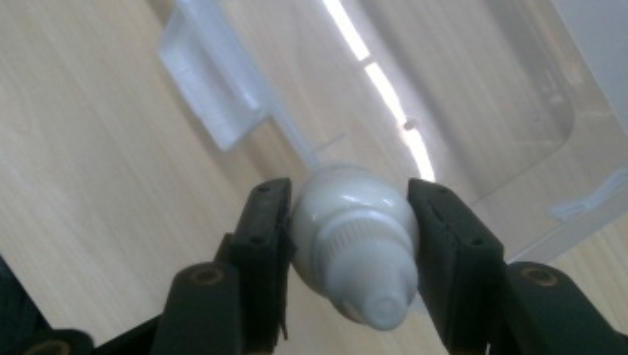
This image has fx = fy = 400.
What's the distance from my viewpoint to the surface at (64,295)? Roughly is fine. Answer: 0.27 meters from the camera.
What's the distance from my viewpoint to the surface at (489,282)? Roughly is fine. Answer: 0.07 meters from the camera.
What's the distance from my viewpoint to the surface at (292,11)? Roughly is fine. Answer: 0.27 meters from the camera.
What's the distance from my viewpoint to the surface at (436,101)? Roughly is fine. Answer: 0.28 meters from the camera.
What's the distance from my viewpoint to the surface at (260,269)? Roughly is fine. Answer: 0.07 meters from the camera.
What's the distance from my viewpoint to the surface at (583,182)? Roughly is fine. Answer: 0.29 meters from the camera.
